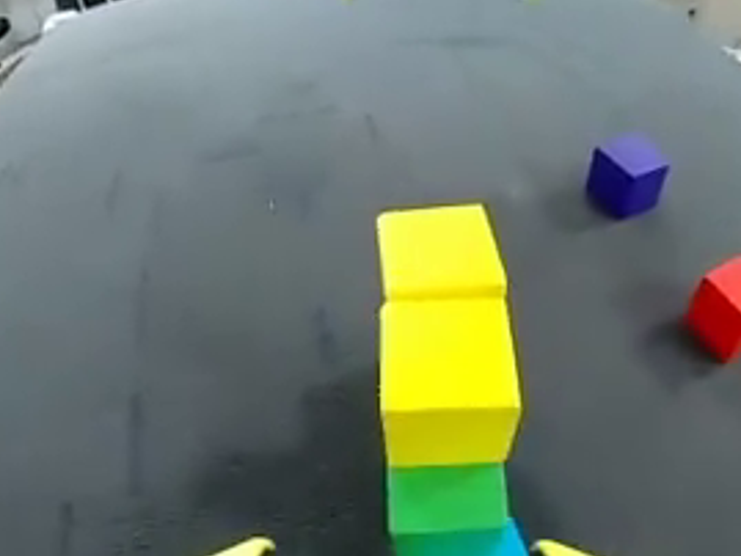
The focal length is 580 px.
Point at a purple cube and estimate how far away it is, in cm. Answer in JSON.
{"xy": [629, 169], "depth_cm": 26.6}
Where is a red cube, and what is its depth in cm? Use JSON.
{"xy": [739, 304], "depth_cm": 21.3}
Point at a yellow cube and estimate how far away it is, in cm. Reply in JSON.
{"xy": [450, 386], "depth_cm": 12.5}
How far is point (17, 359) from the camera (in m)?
0.243
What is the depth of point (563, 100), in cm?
36.3
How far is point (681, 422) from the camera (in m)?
0.215
